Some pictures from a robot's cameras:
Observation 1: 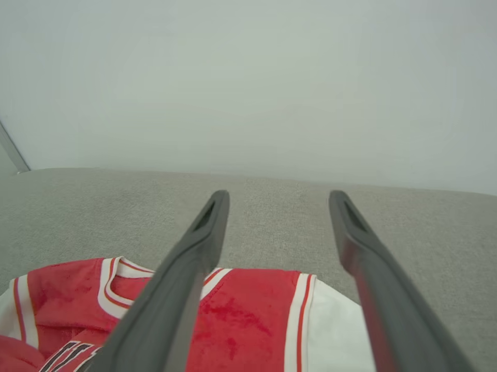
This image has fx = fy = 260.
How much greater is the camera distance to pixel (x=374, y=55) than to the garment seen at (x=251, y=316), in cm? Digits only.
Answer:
23.2
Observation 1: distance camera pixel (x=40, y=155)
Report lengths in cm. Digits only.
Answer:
87.2
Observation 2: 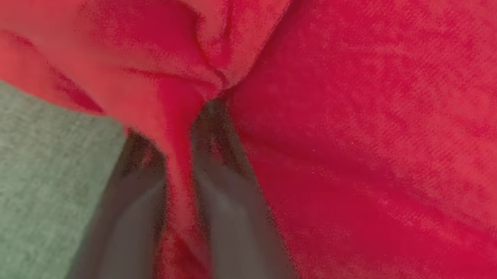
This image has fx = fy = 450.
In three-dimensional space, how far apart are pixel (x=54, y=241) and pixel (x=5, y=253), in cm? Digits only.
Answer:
0.9
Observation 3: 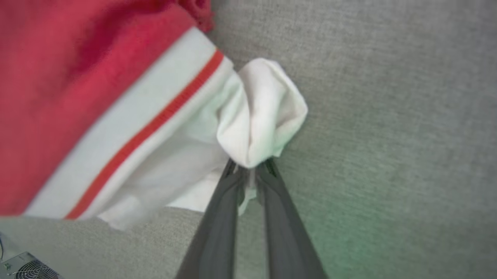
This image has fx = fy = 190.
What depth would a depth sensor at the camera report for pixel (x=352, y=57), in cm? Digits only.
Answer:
7.8
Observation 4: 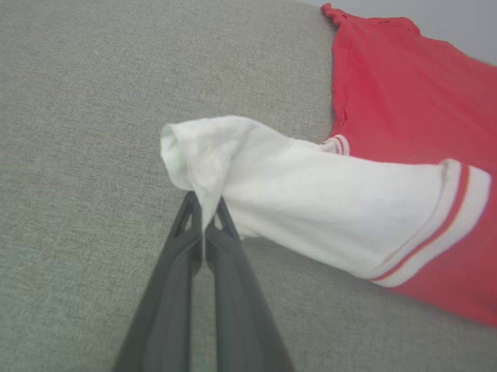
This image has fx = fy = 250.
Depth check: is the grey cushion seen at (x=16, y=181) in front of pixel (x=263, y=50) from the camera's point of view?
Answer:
Yes
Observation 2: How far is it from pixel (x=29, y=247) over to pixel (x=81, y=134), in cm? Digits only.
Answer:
2.4
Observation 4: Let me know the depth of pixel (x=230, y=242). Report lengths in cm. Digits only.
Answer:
7.4
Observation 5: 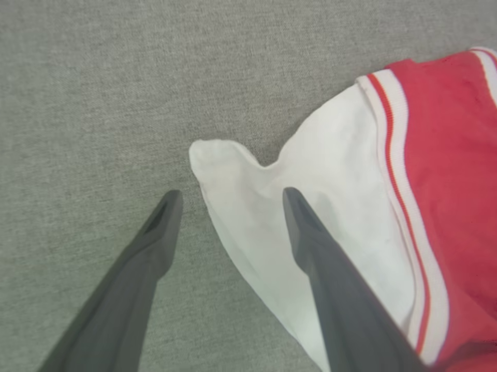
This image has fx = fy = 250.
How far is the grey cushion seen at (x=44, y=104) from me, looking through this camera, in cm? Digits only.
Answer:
12.1
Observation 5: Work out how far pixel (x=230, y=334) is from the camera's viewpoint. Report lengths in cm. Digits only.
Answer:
12.9
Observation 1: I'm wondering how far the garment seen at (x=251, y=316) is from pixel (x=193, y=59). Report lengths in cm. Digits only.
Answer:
53.7
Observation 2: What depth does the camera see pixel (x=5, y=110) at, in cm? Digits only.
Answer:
8.3
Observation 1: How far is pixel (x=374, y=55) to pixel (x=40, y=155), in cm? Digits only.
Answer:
102.5
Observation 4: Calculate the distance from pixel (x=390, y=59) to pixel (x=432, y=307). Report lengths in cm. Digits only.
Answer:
25.1
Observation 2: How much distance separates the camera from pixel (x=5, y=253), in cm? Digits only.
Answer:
8.7
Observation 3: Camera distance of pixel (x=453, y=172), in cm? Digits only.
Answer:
7.5
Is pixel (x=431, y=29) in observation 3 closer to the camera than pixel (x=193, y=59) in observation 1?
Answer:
Yes
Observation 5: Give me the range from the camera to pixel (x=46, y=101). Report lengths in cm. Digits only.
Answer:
12.1
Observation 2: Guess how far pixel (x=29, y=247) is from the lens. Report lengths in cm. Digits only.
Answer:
8.8
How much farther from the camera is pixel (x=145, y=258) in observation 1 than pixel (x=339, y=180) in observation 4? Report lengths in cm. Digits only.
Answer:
22.0
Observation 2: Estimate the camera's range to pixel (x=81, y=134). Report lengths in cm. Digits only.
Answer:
8.8
